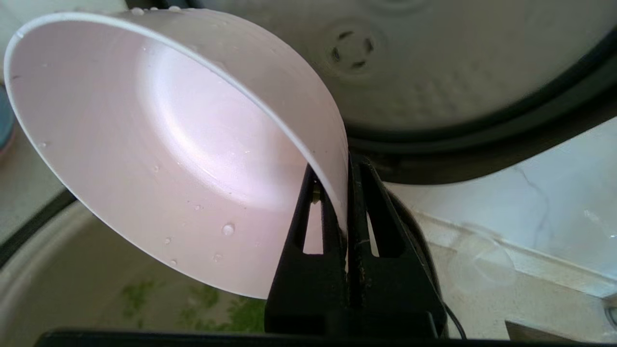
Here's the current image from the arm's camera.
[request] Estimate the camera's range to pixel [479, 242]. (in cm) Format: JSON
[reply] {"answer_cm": 47.4}
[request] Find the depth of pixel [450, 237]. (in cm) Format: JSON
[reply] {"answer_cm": 48.0}
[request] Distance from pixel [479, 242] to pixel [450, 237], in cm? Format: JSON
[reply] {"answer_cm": 4.3}
